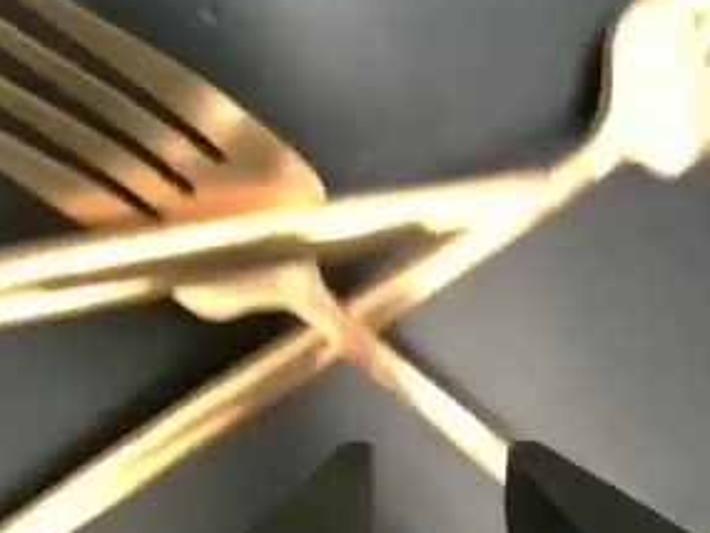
(1) Let me know whether the spot at pixel <636, 240> is farther from the camera than 6 centimetres.
Options: Yes | No
Solution: Yes
(2) Estimate depth: the spot at pixel <26, 80>.
Options: 9.7 centimetres | 15.7 centimetres
Solution: 9.7 centimetres
(3) Where along the depth axis is the spot at pixel <703, 290>, counting from the camera?
Options: 14.1 centimetres | 21.1 centimetres | 31.6 centimetres | 47.3 centimetres
Solution: 14.1 centimetres
